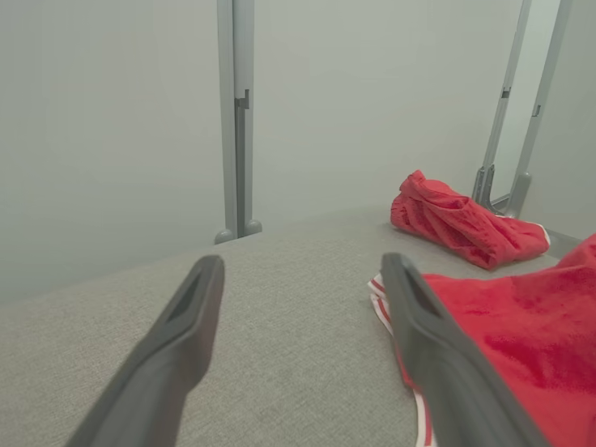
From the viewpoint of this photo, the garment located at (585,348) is 223 millimeters away.
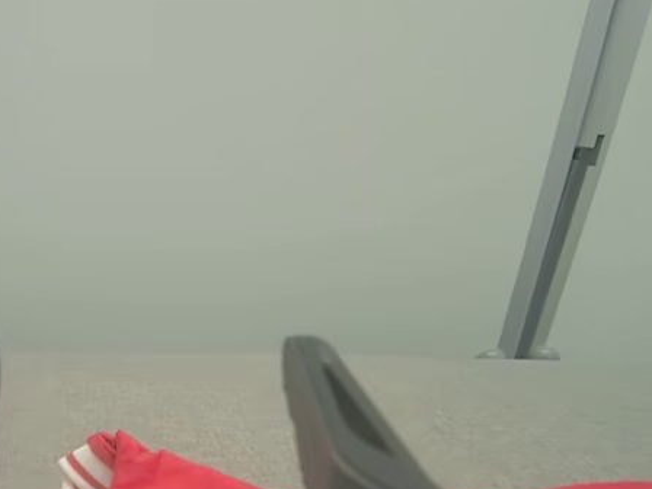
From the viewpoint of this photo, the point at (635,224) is 949 millimeters away.
